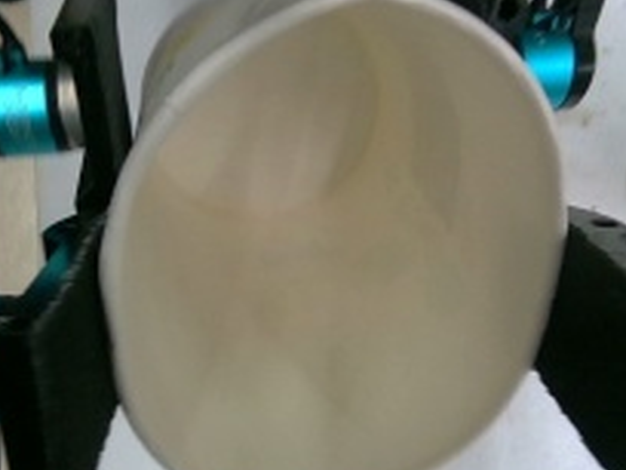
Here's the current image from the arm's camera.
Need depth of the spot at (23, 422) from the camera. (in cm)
6.6cm
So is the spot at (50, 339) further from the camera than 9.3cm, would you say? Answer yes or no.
no
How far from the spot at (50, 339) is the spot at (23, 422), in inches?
0.4in
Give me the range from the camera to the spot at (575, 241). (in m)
0.091m
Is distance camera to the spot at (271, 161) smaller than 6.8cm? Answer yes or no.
no
